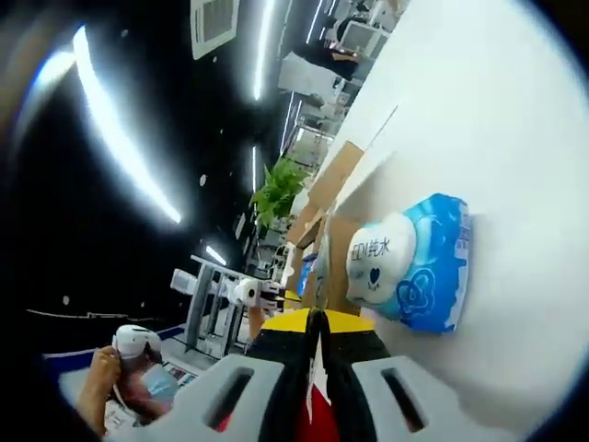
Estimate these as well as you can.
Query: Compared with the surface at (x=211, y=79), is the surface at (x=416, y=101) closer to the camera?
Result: yes
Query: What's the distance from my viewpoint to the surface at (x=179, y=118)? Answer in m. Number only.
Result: 1.80
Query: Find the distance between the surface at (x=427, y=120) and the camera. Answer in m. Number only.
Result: 0.28
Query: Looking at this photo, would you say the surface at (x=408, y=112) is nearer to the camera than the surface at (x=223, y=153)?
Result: yes
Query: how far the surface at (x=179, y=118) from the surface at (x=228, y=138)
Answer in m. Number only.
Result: 1.54
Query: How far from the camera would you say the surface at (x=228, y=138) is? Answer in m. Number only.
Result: 3.30
